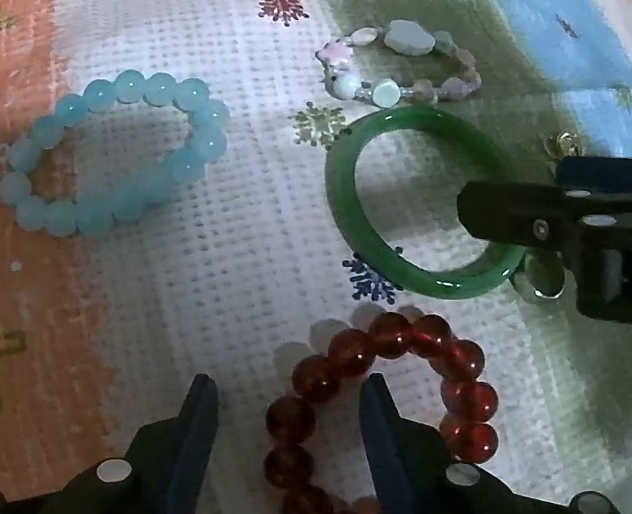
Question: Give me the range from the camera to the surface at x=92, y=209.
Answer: 12.7 cm.

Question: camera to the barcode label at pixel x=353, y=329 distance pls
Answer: I'd need a view that shows the barcode label, and this one doesn't.

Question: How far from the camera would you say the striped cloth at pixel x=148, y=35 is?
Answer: 15.2 cm.

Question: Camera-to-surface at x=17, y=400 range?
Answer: 10.2 cm.

